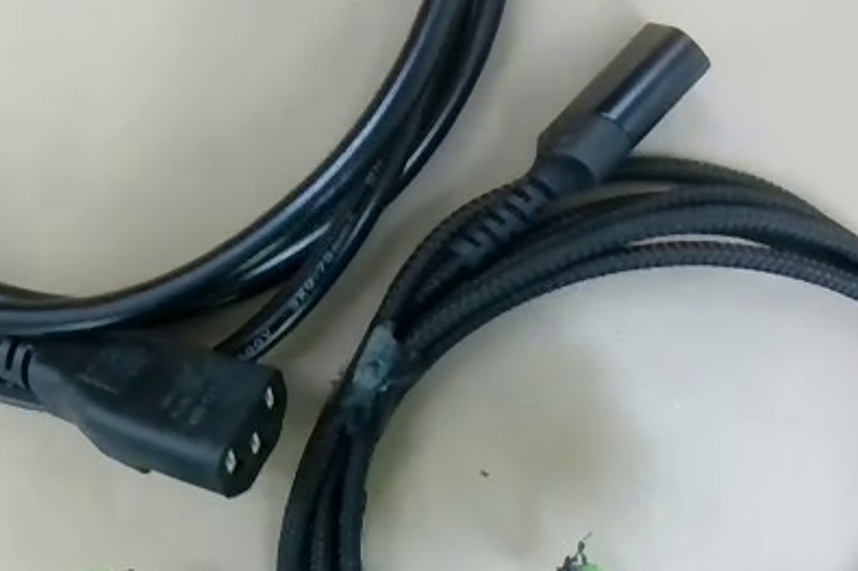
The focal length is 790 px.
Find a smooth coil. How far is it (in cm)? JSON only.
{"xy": [461, 70], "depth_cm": 13.0}
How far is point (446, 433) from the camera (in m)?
0.160
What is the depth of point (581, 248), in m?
0.132
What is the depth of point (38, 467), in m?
0.166
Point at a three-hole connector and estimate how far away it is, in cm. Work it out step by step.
Position in the image: (174, 407)
Edges: (112, 457), (146, 338)
Size in the image = sqrt((146 - 112)^2 + (457 - 338)^2) = 124 px
Actual size ≈ 2.1 cm
Depth = focal length * actual size / size in the image = 790 * 2.1 / 124 = 13.4 cm
